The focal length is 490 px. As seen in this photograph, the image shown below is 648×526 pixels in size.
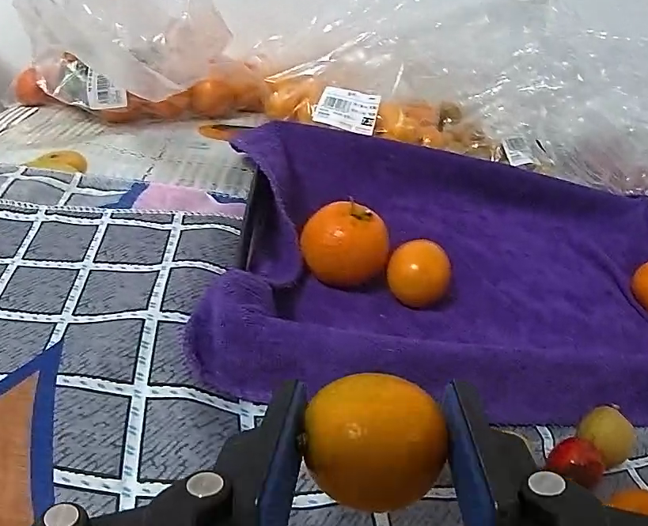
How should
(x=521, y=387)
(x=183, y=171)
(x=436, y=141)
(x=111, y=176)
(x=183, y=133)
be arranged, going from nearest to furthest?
(x=521, y=387) < (x=111, y=176) < (x=183, y=171) < (x=183, y=133) < (x=436, y=141)

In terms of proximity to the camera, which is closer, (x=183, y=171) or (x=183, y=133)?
(x=183, y=171)

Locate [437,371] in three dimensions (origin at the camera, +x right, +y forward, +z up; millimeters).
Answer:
(42, 174, -40)

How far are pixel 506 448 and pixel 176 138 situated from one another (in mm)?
343

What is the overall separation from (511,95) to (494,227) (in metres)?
0.16

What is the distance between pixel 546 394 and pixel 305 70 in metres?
0.35

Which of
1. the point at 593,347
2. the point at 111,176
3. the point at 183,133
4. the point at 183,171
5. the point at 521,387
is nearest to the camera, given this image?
the point at 521,387

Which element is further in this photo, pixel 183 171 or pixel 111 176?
pixel 183 171

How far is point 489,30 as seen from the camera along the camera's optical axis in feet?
1.37

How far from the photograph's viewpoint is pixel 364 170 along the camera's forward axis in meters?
0.34

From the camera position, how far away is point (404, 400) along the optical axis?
0.10 m

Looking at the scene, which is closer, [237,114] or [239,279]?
[239,279]

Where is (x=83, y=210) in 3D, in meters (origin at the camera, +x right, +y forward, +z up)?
(-0.141, 0.258, 0.030)

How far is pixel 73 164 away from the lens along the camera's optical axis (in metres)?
0.30

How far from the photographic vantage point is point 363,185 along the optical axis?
1.092ft

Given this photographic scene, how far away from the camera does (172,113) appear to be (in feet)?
1.28

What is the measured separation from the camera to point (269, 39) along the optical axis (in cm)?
45.2

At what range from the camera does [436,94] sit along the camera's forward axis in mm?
428

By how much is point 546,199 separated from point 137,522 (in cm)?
36.6

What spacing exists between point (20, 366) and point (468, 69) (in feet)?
1.41

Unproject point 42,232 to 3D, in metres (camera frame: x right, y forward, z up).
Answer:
(-0.159, 0.240, 0.017)

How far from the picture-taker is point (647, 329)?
0.859 ft

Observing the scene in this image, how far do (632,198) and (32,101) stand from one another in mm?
550
